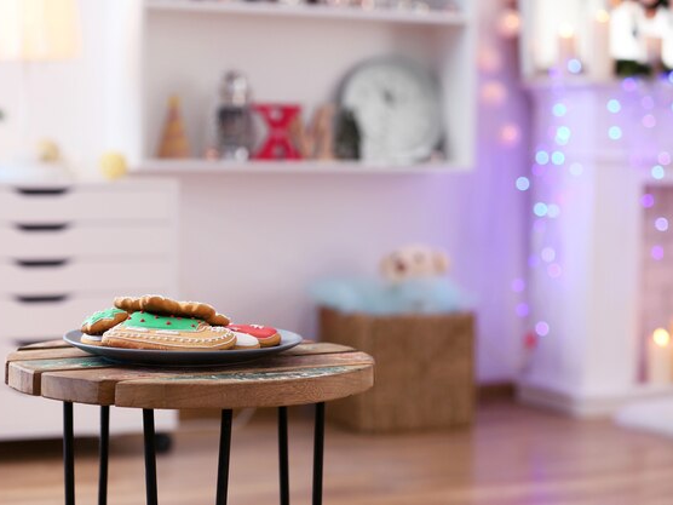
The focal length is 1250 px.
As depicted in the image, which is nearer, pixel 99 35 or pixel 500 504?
pixel 500 504

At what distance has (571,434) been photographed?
3670 mm

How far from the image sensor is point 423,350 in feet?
12.0

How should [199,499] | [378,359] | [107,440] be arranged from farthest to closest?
[378,359] > [199,499] > [107,440]

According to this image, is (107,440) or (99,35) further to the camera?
(99,35)

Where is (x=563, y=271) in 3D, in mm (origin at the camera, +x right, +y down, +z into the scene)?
(733, 63, 4034)

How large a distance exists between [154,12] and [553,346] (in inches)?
65.3

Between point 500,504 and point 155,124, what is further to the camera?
point 155,124

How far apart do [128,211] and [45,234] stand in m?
0.22

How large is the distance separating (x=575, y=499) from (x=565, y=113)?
1529 millimetres

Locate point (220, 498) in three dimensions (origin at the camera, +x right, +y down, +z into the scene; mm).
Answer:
(-148, 315, 1594)

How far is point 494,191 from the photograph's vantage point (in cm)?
418

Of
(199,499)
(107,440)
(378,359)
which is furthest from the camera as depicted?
(378,359)

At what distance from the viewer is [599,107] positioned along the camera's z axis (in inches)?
154

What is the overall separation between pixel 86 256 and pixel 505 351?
1621 mm

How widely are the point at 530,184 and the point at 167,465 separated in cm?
169

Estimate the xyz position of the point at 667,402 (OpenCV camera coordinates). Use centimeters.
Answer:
(104, 47, 393)

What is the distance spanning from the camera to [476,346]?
4.20 metres

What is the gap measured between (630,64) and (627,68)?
0.5 inches

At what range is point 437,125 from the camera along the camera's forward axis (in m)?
3.93

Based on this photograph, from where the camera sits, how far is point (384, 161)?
3.81m

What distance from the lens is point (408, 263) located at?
374 cm

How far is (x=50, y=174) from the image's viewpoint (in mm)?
3187
